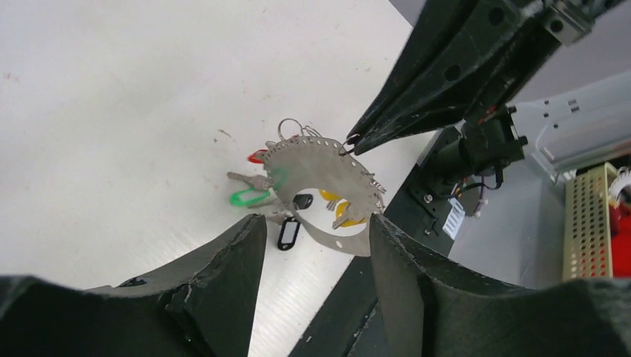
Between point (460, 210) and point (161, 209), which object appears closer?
point (161, 209)

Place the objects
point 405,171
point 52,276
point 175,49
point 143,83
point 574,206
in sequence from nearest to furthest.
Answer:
point 52,276 → point 143,83 → point 175,49 → point 405,171 → point 574,206

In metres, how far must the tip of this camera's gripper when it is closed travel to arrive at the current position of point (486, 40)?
0.121

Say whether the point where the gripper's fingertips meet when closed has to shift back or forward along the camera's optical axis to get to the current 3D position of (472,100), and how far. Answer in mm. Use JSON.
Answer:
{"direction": "forward", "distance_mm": 57}

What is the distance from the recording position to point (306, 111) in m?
0.472

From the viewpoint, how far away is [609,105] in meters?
0.378

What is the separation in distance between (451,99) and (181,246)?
0.291m

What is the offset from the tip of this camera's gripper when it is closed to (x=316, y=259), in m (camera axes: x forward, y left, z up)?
(0.254, 0.002, -0.078)

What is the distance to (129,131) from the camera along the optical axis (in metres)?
0.353

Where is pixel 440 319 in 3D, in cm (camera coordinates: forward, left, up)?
(6.2, -2.3, -2.6)

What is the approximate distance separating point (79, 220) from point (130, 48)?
0.213m

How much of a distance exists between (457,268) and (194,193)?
0.328 metres

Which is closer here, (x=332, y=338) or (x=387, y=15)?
(x=332, y=338)

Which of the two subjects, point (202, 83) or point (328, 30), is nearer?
point (202, 83)

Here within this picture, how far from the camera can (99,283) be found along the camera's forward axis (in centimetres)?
29.6

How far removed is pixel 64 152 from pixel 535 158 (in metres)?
0.833

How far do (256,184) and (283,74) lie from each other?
184mm

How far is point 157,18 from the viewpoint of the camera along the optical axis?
0.414m

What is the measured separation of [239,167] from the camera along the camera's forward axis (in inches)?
15.68

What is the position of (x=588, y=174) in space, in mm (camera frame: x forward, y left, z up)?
(681, -575, 15)

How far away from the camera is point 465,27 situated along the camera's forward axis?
16.3cm

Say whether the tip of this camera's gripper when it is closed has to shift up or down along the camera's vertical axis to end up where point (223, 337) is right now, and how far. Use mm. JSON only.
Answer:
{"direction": "down", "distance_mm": 24}

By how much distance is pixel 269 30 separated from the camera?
1.614 ft

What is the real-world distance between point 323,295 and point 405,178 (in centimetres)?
22.9

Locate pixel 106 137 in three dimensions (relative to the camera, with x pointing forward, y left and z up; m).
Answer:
(0.341, 0.227, 0.047)

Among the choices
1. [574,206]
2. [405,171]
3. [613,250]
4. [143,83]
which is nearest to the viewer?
[143,83]

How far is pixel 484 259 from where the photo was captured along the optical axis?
538mm
